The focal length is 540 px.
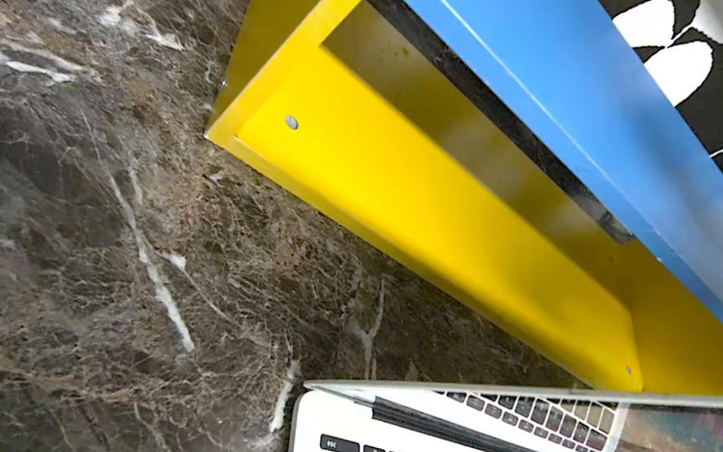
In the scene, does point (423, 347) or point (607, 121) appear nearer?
point (607, 121)

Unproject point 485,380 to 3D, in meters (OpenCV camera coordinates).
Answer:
(0.092, 0.107, 0.391)

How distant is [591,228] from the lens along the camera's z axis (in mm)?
608

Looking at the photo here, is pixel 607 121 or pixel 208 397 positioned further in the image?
pixel 607 121

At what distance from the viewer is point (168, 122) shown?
293 mm

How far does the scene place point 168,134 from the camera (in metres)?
0.29

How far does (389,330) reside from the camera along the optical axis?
1.128 feet

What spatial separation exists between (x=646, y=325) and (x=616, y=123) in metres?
0.32

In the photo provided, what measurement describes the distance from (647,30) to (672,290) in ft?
0.83

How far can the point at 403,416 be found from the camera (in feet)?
1.01

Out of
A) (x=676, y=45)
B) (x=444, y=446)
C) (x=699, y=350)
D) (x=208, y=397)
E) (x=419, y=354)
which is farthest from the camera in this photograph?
(x=676, y=45)

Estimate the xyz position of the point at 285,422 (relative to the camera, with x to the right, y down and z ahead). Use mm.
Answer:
(-38, 92, 268)

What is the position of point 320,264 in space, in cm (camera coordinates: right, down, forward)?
(-2.4, 2.2, 32.5)

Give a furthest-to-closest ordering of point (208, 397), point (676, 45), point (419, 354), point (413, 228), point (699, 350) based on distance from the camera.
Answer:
point (676, 45)
point (699, 350)
point (413, 228)
point (419, 354)
point (208, 397)

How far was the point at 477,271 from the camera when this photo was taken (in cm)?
42.0

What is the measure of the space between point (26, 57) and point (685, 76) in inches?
24.05

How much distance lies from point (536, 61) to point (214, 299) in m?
0.20

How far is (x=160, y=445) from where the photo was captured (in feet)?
0.73

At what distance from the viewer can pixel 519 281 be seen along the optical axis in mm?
457

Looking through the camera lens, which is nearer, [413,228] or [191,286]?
[191,286]

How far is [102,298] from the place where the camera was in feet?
0.77

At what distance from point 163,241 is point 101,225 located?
28 mm

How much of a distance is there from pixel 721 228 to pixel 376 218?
31.2 cm
